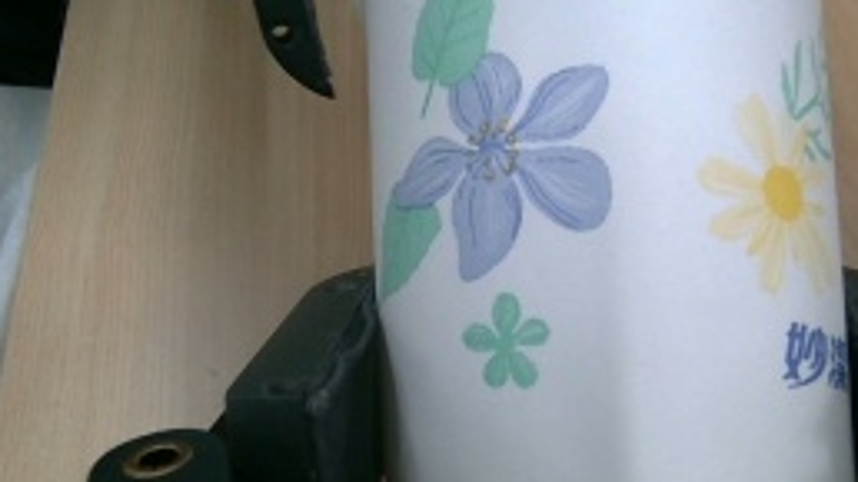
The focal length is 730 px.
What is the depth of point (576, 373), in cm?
7.3
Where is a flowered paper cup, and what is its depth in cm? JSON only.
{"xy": [610, 231], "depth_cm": 7.4}
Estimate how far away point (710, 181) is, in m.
0.075
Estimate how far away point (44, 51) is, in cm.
30.7
